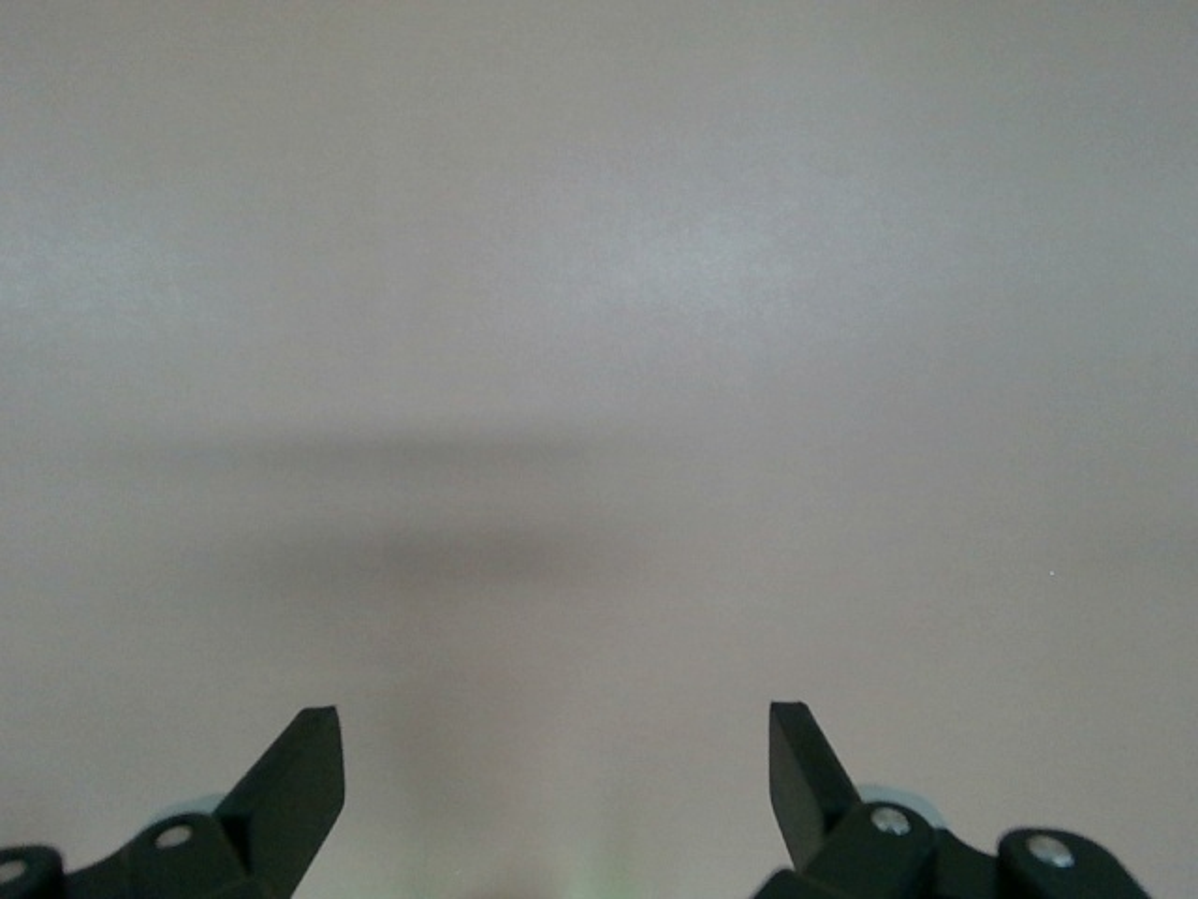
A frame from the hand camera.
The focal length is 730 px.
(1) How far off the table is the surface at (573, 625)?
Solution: 0.0 cm
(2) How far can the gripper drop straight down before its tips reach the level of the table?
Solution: 44.0 cm
